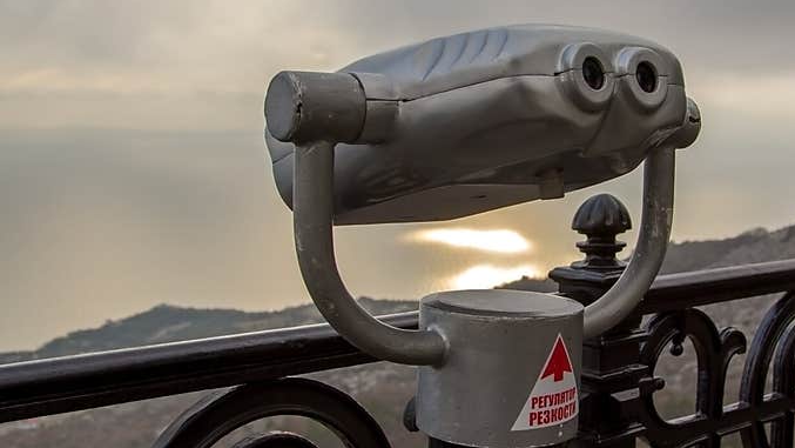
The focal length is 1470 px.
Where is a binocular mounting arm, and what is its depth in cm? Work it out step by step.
Pixel: (424, 338)
Endpoints: (301, 263), (664, 253)
Span in pixels = √((664 - 301)² + (263 - 253)²) = 363 px
Real span ≈ 40.9 cm
Distance from the camera = focal length · real span / span in pixels = 1470 · 40.9 / 363 = 165.6 cm
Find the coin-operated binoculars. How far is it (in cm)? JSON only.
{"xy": [458, 171], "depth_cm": 158.5}
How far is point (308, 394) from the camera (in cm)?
212.8
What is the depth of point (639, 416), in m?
2.546
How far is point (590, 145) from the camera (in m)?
1.595
